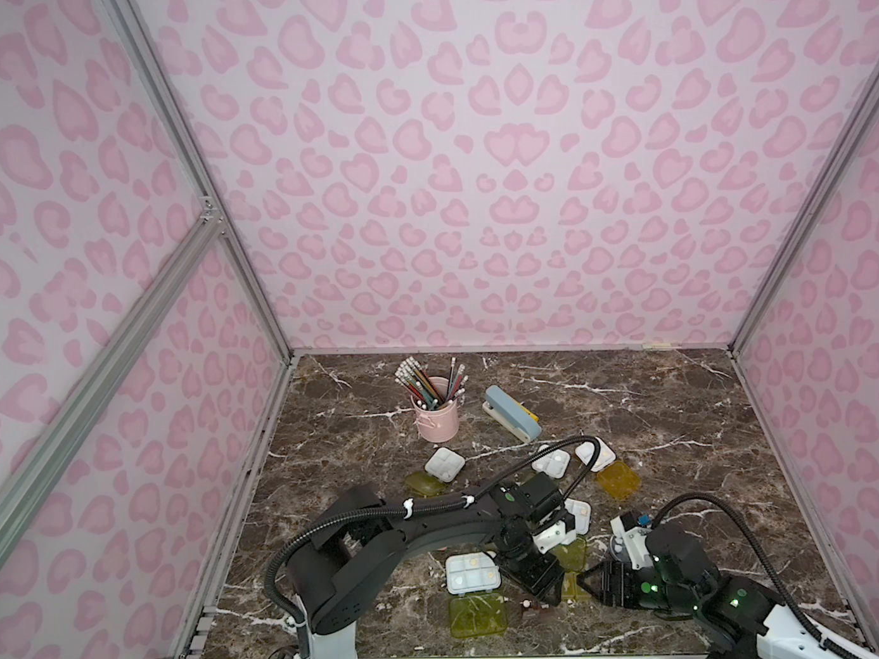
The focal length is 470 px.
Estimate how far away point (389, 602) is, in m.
0.841
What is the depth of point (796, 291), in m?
1.052
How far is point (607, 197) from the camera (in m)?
0.970
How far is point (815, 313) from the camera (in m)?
0.996
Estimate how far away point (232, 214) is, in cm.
98.0
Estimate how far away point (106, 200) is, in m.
0.707
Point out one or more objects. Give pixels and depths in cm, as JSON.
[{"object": "pink pencil cup", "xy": [438, 416], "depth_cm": 98.8}, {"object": "blue grey stapler", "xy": [507, 410], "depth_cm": 105.2}, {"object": "coloured pencils bundle", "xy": [429, 395], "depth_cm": 102.1}]
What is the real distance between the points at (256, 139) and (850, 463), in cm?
127.8
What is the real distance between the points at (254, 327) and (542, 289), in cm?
70.3
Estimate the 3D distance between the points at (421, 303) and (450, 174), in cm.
32.6
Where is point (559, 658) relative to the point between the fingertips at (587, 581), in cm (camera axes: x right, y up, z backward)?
-5.1, -12.0, 2.1
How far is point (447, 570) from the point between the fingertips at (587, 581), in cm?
25.0
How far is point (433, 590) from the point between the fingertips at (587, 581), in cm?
27.3
